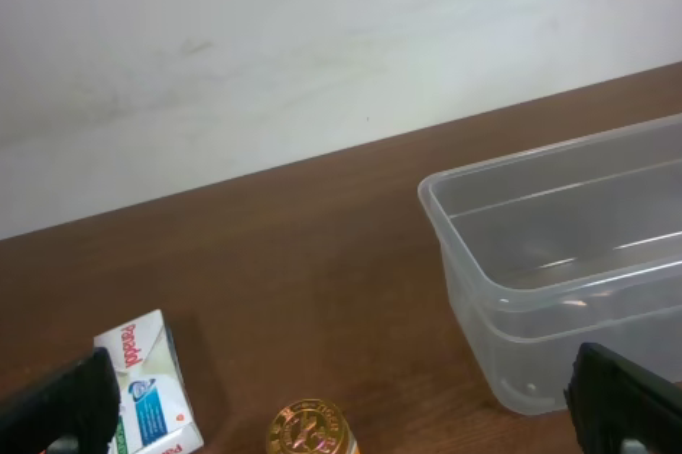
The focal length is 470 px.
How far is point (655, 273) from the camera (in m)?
0.208
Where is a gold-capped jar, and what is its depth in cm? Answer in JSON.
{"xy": [309, 437], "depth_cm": 21.8}
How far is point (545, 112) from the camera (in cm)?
61.0
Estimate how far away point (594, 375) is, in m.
0.086
